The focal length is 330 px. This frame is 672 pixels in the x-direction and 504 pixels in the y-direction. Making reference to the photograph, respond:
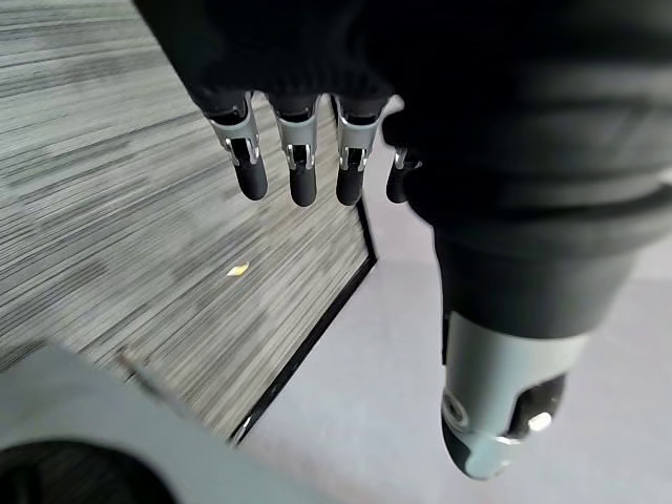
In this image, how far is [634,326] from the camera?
0.940m

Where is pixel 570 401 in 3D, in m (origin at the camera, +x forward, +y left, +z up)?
(0.807, -0.561, -0.317)

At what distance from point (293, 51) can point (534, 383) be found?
8.2 centimetres

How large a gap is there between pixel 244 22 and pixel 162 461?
1.206 feet

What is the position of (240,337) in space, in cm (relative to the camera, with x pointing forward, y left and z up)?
(92.3, 28.5, -18.3)

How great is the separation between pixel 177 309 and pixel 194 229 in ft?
0.626

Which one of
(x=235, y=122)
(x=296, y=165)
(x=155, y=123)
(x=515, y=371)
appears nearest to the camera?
(x=515, y=371)

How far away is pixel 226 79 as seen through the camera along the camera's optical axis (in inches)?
2.99

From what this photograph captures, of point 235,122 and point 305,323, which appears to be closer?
point 235,122

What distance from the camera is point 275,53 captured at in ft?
0.212

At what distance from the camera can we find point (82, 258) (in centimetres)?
59.9

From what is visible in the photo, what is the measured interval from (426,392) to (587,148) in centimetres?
94.0

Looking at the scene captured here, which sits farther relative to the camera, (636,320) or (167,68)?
(636,320)

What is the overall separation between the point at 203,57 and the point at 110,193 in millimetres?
702

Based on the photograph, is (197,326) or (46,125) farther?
(197,326)

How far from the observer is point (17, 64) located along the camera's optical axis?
499 mm

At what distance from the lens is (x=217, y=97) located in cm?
8.9

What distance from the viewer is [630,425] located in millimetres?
735

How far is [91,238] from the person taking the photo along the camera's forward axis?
23.99 inches

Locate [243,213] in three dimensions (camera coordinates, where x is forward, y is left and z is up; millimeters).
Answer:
(895, 271, 161)

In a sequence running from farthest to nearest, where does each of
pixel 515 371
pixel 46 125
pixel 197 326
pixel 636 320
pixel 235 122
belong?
pixel 636 320, pixel 197 326, pixel 46 125, pixel 235 122, pixel 515 371

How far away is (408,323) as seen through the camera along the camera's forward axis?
112.2cm
